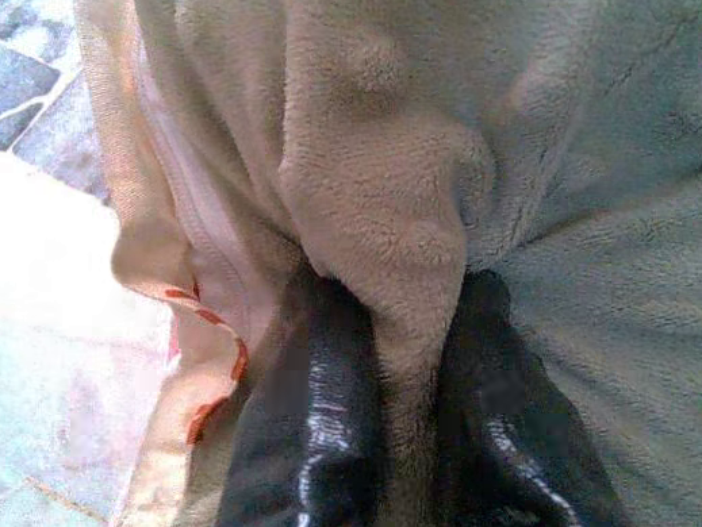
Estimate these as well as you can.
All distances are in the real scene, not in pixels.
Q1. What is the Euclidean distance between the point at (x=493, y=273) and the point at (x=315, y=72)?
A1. about 4.0 cm

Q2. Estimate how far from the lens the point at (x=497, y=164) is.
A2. about 7.7 cm

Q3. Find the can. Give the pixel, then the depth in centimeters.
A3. no can in this image

